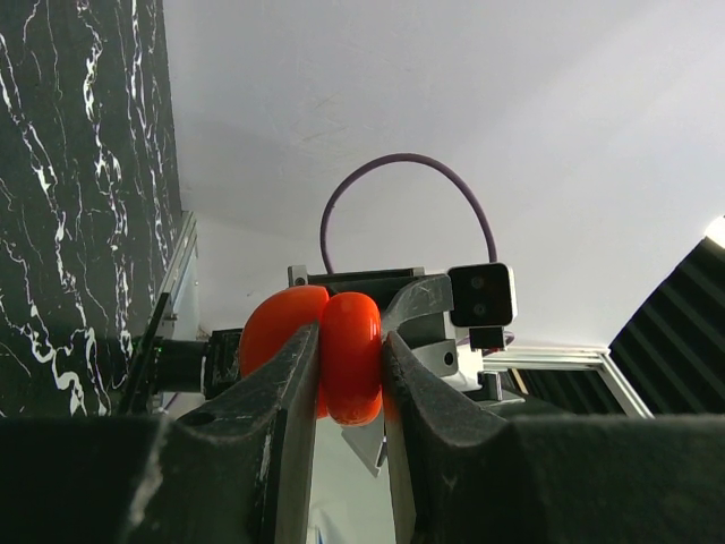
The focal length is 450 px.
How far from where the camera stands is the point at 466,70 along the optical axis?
611 mm

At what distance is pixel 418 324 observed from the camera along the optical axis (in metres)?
0.272

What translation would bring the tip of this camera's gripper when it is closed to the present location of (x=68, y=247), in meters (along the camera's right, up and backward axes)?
(-0.197, 0.038, -0.156)

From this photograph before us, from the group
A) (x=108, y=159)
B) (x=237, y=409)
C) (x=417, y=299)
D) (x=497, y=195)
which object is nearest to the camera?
(x=237, y=409)

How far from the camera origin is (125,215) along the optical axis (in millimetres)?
415

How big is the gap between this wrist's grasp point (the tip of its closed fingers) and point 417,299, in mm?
104

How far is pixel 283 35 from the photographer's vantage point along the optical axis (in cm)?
56.2

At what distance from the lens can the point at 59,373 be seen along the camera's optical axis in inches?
11.88

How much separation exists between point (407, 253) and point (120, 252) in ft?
1.631

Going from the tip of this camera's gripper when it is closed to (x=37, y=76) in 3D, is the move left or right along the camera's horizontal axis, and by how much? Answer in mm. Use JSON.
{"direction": "left", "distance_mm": 183}

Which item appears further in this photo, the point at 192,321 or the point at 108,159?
the point at 192,321

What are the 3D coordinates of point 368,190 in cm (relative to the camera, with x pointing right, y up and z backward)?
(2.3, 13.5, -71.3)

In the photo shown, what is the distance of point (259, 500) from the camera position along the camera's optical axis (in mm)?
62

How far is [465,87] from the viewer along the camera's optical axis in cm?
62.5

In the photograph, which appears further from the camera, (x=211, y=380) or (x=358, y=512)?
(x=358, y=512)

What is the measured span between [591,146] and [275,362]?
74.8 centimetres

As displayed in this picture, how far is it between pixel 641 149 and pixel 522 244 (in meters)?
0.237

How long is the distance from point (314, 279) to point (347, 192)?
466 millimetres

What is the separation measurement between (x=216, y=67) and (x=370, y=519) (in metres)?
2.420

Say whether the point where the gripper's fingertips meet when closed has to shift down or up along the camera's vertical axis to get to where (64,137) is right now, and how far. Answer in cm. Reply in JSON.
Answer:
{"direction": "up", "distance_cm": 11.0}

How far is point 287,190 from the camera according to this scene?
702 mm

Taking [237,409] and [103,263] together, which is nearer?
[237,409]

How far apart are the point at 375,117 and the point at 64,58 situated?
428mm

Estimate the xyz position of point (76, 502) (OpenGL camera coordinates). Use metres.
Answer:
(-0.019, -0.015, -0.030)

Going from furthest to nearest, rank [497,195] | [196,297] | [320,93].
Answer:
[196,297], [497,195], [320,93]

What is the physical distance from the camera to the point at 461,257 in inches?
32.11

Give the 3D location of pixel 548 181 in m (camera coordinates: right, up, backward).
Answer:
(0.322, 0.154, -0.732)
